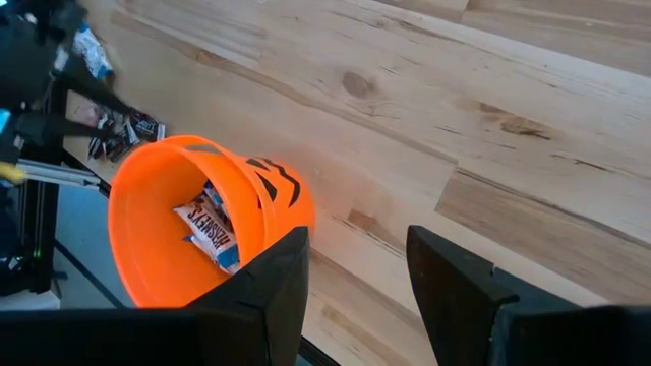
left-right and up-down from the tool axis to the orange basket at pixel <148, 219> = left: 0.172 metres, down: 0.075 metres
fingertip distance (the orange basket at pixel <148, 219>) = 0.247 metres
